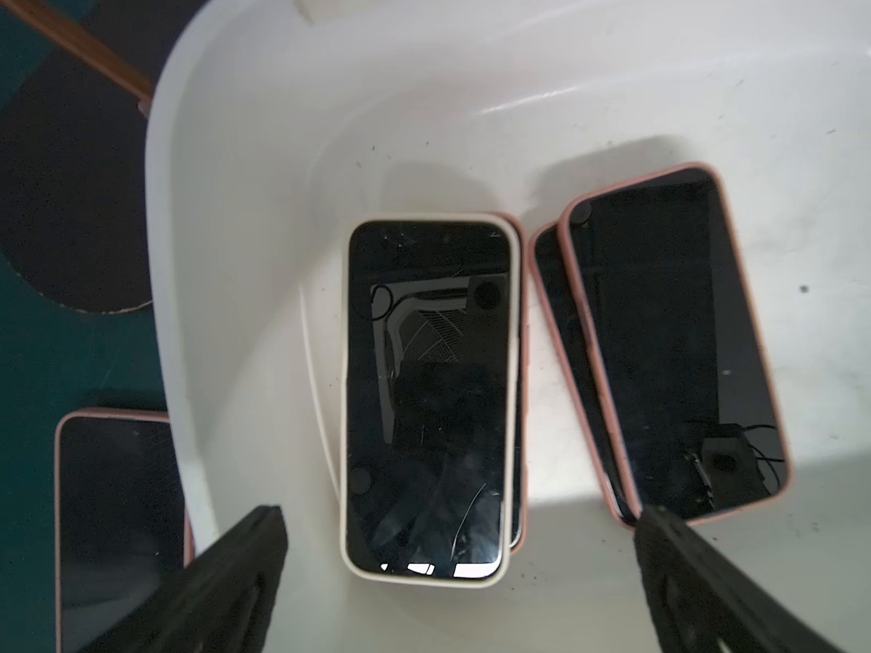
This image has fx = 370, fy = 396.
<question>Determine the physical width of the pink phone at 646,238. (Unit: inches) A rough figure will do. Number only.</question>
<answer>3</answer>
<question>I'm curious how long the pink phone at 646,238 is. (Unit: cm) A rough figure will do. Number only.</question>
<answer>14</answer>
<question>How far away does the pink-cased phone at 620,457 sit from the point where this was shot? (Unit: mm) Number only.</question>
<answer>167</answer>
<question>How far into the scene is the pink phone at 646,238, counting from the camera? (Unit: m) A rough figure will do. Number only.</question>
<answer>0.16</answer>
